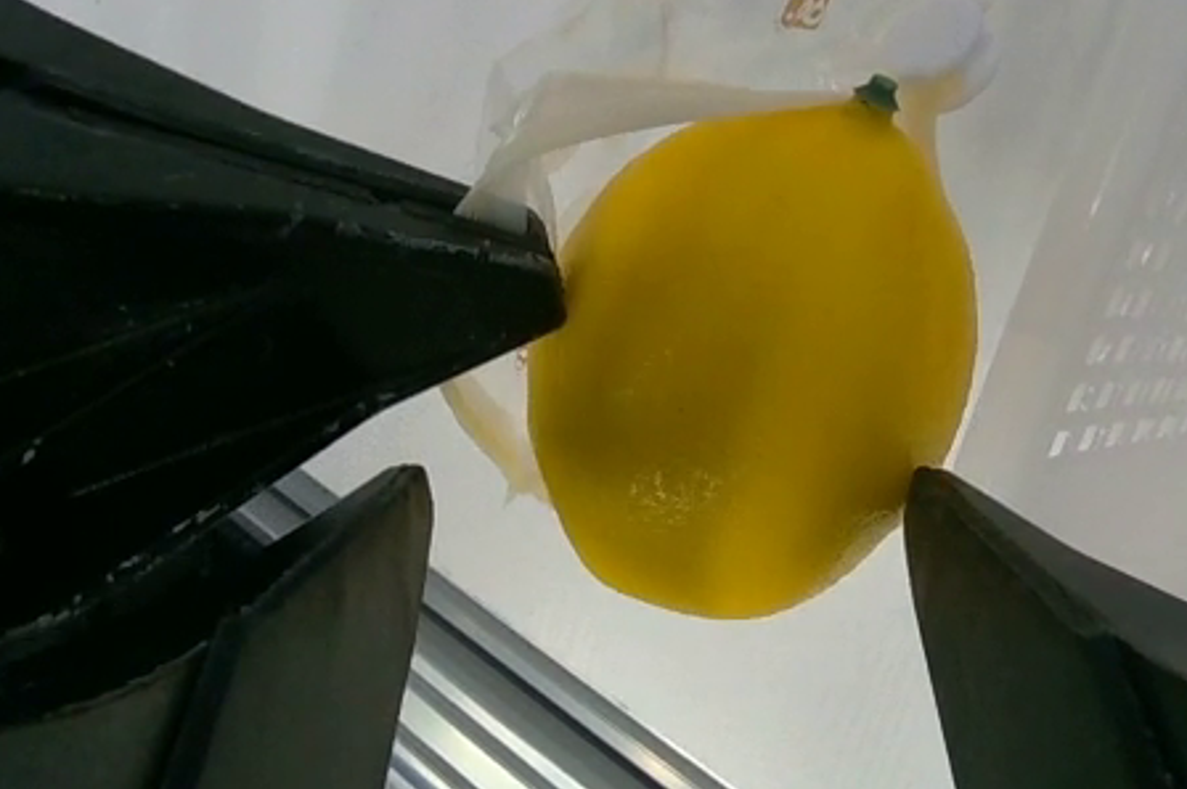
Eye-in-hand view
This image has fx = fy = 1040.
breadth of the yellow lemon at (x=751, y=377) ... 6.5 cm
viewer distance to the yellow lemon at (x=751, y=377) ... 13.5 cm
